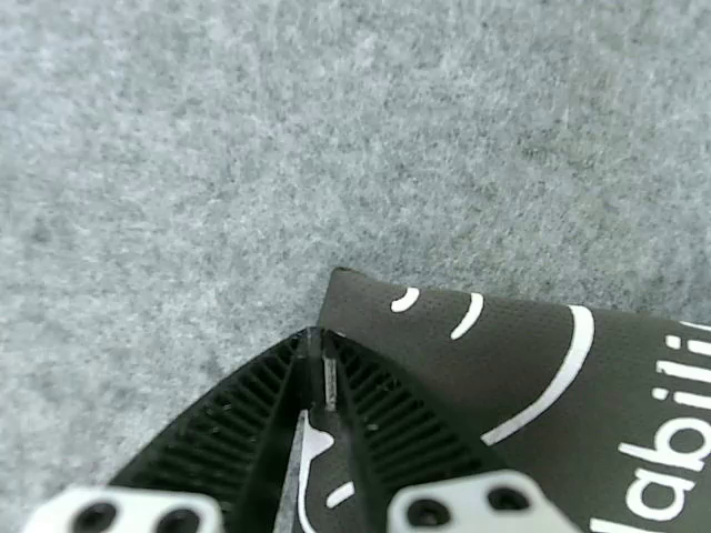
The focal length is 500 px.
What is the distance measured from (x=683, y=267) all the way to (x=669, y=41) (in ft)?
0.187

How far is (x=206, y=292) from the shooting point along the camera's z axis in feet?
0.410

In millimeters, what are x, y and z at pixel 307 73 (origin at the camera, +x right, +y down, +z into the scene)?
(-9, -45, 121)

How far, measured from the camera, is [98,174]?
0.393ft

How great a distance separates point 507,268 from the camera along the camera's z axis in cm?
12.9

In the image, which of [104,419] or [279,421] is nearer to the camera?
[279,421]

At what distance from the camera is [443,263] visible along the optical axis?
0.128 meters

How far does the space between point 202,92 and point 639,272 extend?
11.8cm

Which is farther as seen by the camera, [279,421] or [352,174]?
[352,174]

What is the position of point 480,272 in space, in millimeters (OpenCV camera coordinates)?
(35, 3, 129)

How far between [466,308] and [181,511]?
0.250 ft

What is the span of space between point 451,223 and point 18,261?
0.342 ft

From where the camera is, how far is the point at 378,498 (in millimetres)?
78

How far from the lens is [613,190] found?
128 millimetres

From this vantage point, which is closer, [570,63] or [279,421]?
[279,421]

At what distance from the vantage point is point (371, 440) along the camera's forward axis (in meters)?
0.090

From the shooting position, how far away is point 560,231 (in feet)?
0.420

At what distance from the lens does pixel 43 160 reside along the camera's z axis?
118 millimetres

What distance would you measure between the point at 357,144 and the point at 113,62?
5.9cm

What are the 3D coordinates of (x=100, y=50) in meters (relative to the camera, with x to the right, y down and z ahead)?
(-0.056, -0.048, 0.117)

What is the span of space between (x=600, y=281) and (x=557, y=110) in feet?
0.146
